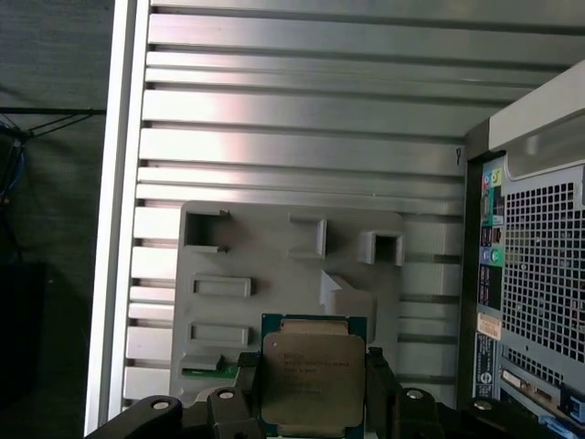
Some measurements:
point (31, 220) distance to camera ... 1224 mm
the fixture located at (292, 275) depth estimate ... 353 mm
